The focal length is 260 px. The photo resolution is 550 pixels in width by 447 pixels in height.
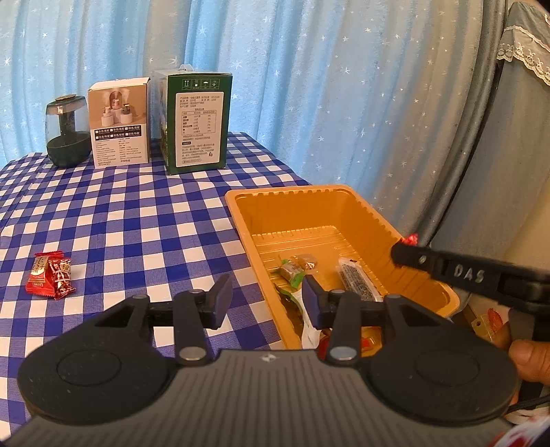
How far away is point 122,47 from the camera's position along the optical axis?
0.59 metres

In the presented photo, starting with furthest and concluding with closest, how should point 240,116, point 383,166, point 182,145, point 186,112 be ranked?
point 383,166 > point 240,116 > point 182,145 > point 186,112

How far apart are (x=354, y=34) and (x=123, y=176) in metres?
0.79

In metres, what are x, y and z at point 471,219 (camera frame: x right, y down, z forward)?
(0.874, 0.010, 0.846)

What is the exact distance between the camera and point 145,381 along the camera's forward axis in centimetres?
4.6

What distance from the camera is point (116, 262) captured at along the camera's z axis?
0.949 feet

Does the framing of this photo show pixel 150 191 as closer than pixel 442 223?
Yes

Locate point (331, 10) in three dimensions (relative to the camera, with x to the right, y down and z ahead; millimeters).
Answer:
(199, -648, 590)

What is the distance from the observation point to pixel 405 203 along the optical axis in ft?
3.57

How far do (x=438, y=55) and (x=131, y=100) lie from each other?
111.4 centimetres

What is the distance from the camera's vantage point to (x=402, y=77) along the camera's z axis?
77.4 cm

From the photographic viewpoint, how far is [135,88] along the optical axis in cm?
42.2

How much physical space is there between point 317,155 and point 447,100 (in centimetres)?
63.0

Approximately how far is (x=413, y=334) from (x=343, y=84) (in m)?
0.86

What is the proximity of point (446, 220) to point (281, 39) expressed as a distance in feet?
3.46

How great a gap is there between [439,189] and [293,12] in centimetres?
97.6

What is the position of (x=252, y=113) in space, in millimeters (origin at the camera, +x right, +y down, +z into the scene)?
(-49, -329, 765)

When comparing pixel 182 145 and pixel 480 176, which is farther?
pixel 480 176

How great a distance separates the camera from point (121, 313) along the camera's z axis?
79 millimetres

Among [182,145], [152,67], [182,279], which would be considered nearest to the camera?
[182,279]

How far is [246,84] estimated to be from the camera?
2.289 ft

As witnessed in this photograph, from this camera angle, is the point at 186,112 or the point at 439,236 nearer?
the point at 186,112

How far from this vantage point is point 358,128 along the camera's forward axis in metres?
0.84
